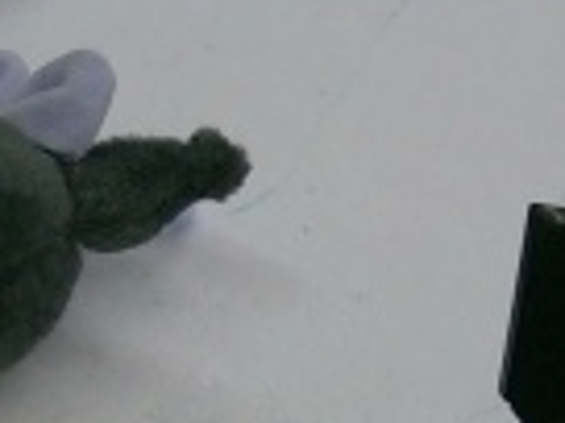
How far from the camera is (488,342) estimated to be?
0.734 feet

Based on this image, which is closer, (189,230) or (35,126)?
(35,126)

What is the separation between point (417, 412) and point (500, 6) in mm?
186

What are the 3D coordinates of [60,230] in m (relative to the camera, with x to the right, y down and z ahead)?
(-0.042, 0.003, 0.168)

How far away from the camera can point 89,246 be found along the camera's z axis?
17.4 cm

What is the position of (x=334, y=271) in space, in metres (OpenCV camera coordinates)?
(0.012, 0.016, 0.232)

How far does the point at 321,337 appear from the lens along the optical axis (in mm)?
215

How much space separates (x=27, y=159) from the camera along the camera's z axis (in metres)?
0.167

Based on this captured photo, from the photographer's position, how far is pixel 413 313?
0.742 ft

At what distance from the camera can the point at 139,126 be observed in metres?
0.260

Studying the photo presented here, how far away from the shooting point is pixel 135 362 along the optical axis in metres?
0.199

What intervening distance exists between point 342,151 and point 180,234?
0.198 feet

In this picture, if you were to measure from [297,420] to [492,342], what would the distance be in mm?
56

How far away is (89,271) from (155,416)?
45 mm

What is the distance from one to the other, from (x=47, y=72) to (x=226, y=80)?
0.334 feet

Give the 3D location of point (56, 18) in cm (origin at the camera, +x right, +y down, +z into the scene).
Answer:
(-7.4, -6.2, 29.3)

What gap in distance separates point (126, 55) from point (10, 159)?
127 millimetres

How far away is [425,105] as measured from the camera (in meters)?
0.292

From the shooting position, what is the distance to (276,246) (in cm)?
23.4

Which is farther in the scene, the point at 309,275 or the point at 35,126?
the point at 309,275
